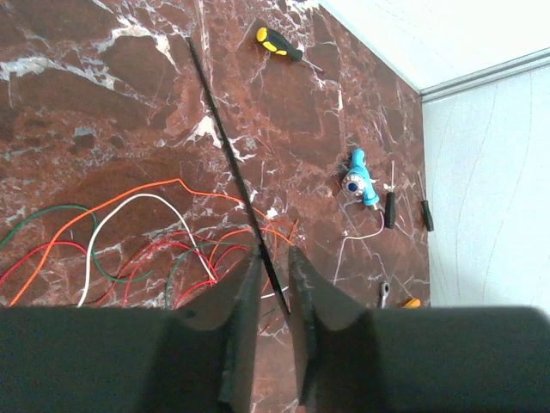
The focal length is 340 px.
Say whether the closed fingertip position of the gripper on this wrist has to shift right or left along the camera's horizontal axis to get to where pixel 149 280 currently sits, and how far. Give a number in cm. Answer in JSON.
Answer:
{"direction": "left", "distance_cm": 11.3}

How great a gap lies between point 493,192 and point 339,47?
19.61 inches

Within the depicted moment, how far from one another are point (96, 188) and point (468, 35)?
75.0 cm

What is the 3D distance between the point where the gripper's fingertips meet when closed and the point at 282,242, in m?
0.298

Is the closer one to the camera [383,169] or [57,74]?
[57,74]

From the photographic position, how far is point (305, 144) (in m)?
0.500

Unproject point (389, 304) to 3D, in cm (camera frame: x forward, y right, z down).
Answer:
(63.7, 21.6, 18.3)

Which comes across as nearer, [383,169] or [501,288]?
[383,169]

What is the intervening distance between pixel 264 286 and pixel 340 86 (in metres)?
0.375

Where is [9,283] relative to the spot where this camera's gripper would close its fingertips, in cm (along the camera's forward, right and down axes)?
(9.1, -18.7, 3.7)

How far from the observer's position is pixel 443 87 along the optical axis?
86.2 cm

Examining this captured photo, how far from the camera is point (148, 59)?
334 millimetres

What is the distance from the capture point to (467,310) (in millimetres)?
34

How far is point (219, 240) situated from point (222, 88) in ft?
0.588

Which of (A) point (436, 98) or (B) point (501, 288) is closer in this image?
(B) point (501, 288)

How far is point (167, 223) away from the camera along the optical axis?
333 millimetres

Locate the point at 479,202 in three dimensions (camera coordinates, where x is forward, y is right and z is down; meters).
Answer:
(0.789, 0.483, -0.012)

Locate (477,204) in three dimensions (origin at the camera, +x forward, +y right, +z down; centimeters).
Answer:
(79.2, 47.9, -0.8)

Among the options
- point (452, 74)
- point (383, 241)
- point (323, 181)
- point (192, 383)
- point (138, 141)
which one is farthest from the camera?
point (452, 74)

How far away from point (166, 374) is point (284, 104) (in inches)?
18.50

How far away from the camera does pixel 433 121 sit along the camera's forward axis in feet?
2.874

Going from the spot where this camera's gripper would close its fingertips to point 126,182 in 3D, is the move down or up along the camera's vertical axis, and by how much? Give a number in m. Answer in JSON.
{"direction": "up", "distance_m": 0.041}

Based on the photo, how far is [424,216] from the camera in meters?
0.787

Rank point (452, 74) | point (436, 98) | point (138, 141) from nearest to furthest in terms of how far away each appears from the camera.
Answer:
point (138, 141) → point (452, 74) → point (436, 98)

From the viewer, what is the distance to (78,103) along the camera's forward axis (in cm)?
28.4

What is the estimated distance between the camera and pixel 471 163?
2.668ft
